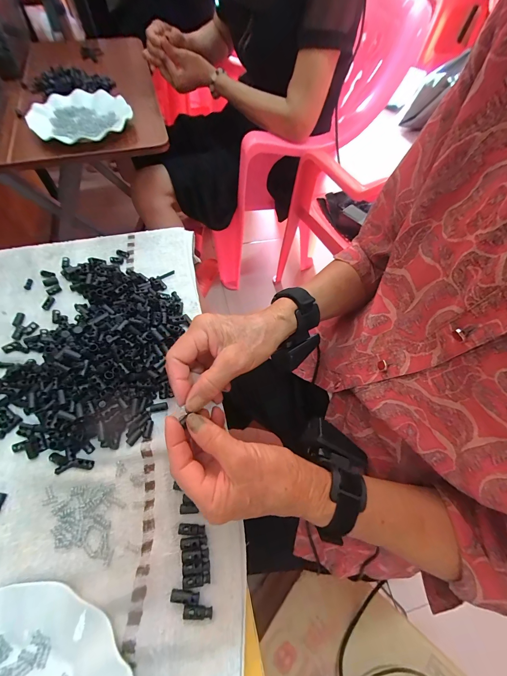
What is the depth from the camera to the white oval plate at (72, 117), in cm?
55.7
